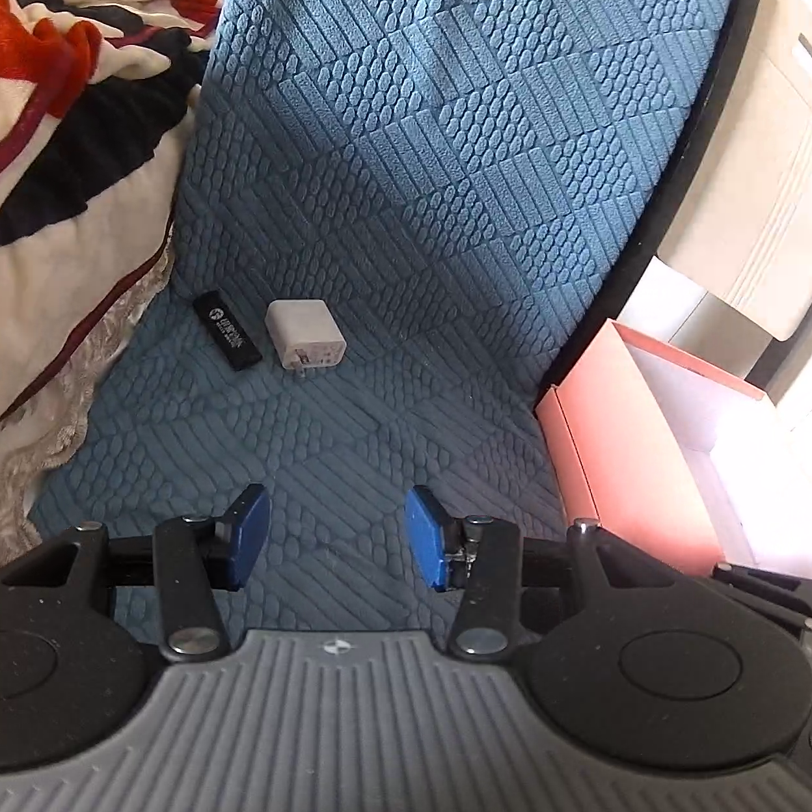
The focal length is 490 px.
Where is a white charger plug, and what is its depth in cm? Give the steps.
Position in the image: (306, 334)
Endpoints: (290, 300), (320, 368)
Size in pixels = √((320 − 290)² + (368 − 300)²) = 74 px
Actual size ≈ 6.4 cm
Distance from the camera = focal length × actual size / size in pixels = 490 × 6.4 / 74 = 42.4 cm
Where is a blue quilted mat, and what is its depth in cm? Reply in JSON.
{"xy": [406, 235], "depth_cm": 38.0}
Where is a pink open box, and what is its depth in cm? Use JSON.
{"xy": [660, 443], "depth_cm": 28.8}
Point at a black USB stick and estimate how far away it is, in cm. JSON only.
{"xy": [228, 332], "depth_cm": 38.6}
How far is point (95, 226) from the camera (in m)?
0.247
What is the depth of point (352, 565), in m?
0.291
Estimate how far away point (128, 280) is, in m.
0.312
